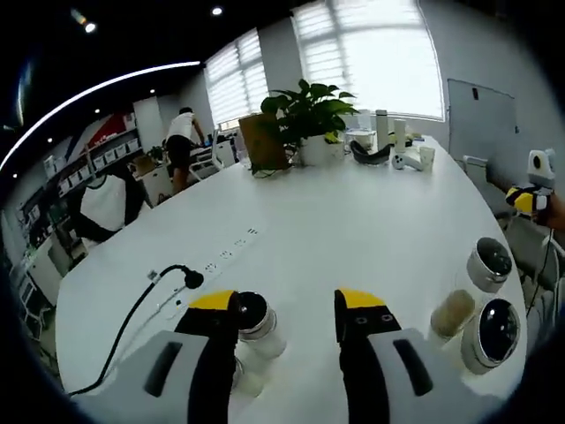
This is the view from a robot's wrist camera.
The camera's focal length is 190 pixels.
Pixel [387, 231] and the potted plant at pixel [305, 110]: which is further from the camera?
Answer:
The potted plant at pixel [305, 110] sits farther back.
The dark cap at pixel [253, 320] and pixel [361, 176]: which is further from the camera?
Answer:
Pixel [361, 176] sits farther back.
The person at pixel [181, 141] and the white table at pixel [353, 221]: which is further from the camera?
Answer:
The person sits farther back.
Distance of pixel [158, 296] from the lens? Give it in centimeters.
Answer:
25.6cm, roughly.
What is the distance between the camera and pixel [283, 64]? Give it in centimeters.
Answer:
It's 201.8cm away.
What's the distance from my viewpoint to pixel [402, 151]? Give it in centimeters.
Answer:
Estimated at 79.6cm.
